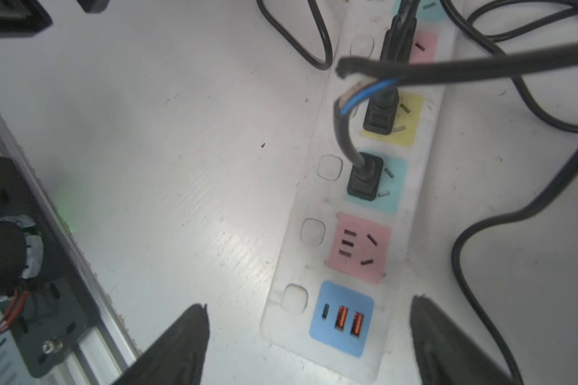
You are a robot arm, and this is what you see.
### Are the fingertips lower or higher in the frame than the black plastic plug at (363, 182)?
lower

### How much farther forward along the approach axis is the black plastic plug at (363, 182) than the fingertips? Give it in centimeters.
8.2

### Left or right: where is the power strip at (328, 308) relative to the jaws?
right

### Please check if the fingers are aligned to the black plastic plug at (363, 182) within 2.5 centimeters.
no

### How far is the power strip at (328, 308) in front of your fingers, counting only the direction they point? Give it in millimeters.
47

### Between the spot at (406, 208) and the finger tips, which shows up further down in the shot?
the finger tips

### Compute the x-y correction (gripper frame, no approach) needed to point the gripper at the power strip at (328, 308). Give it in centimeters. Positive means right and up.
1.8, -6.1

